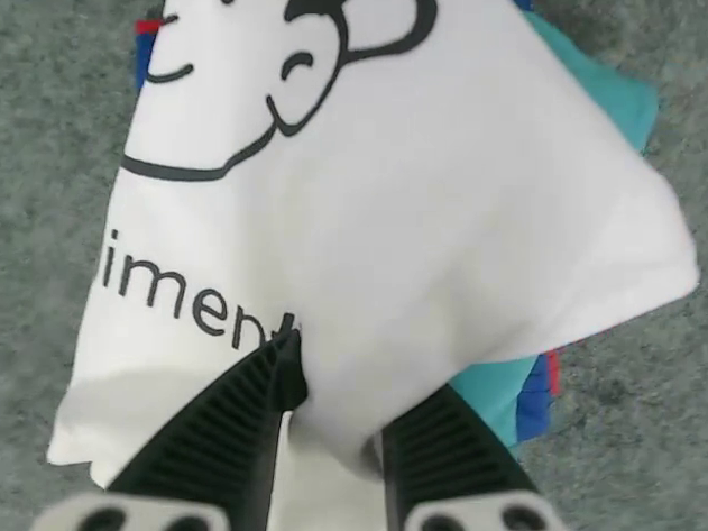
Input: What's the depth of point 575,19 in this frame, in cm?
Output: Around 20.0 centimetres.
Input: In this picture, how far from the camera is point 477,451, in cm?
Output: Around 8.9 centimetres.
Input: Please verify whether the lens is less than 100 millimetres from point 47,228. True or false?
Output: False.
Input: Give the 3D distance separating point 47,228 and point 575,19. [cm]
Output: Around 23.3 centimetres.
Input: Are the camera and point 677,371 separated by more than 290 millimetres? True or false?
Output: False.
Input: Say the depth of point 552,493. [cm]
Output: Around 23.7 centimetres.
